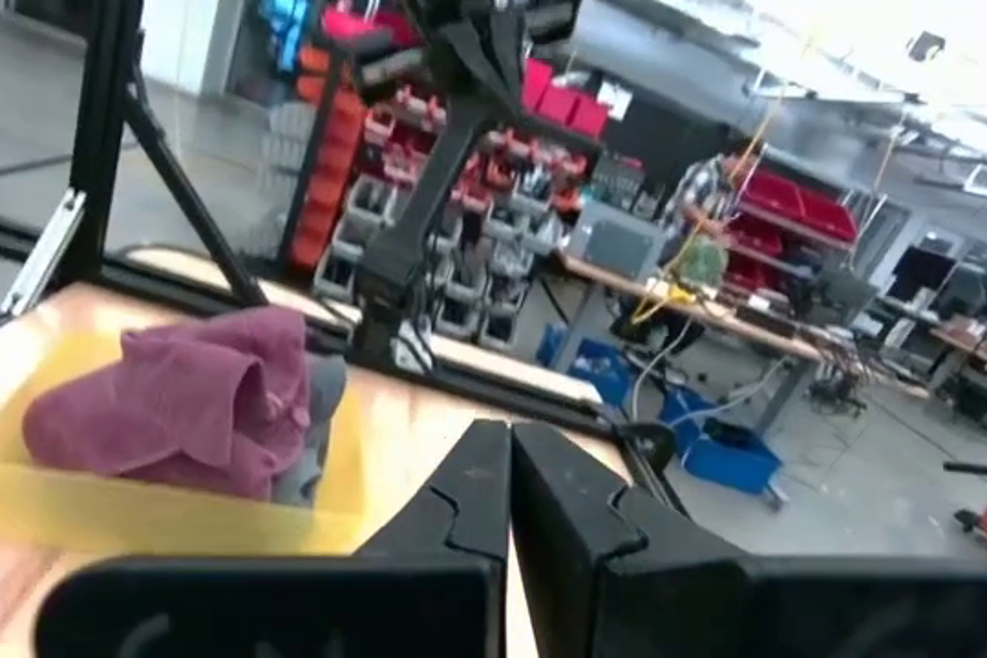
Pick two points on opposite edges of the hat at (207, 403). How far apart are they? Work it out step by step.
Real size ≈ 18.6 cm
Opposite edges: (33, 403), (307, 403)
Apparent size = 307 - 33 = 274 px
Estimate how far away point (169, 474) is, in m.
0.378
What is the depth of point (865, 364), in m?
2.267
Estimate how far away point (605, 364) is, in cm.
270.9
